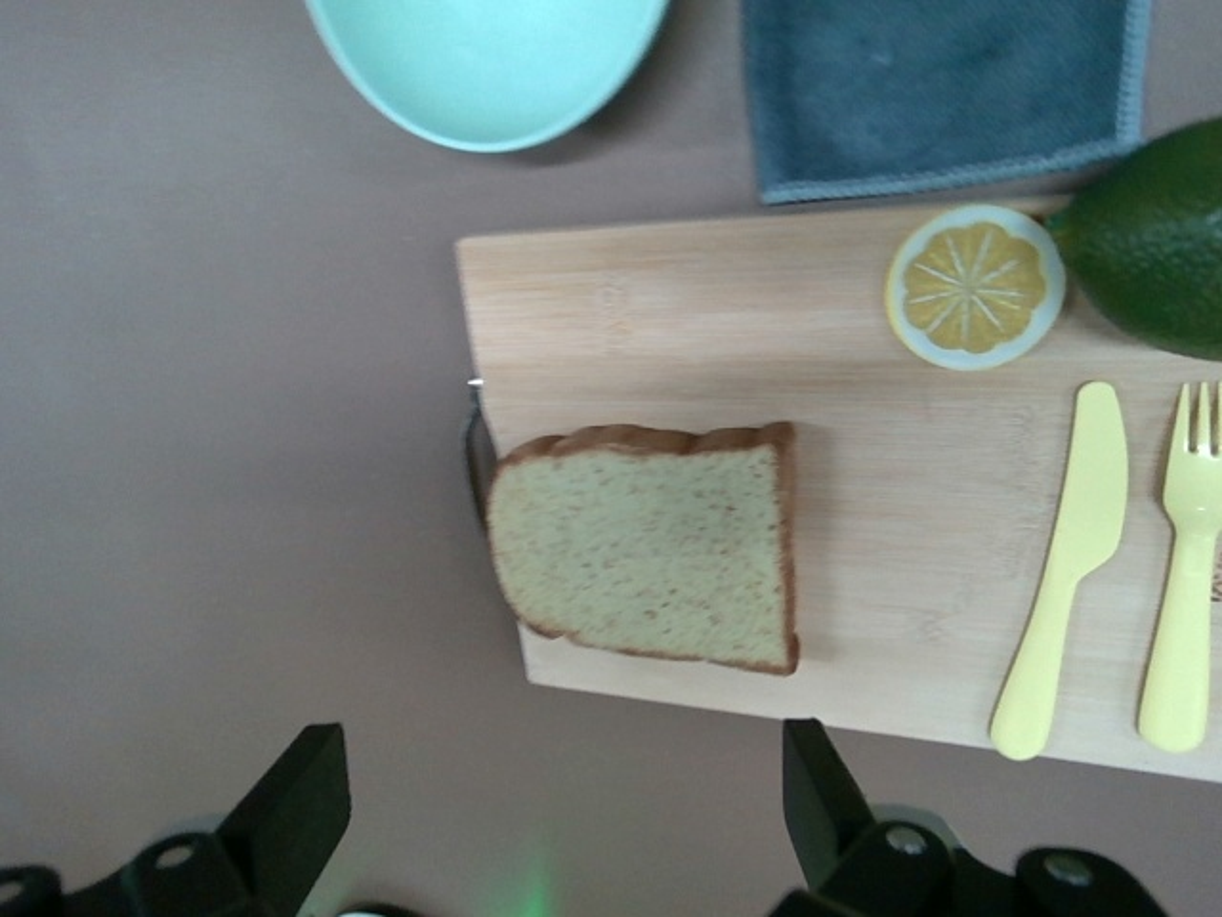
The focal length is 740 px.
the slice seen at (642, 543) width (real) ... 14.0 cm
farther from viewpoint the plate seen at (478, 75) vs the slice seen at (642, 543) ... The slice
